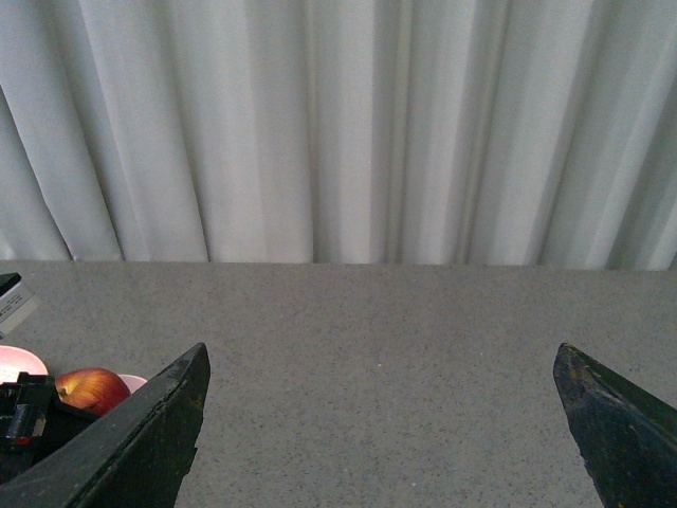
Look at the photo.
Relative to the jaws, the side-to-side position of the apple is 20.9 centimeters left.
Ignoring sideways offset, the apple is ahead of the fingertips along the gripper's axis by 16.7 centimeters.
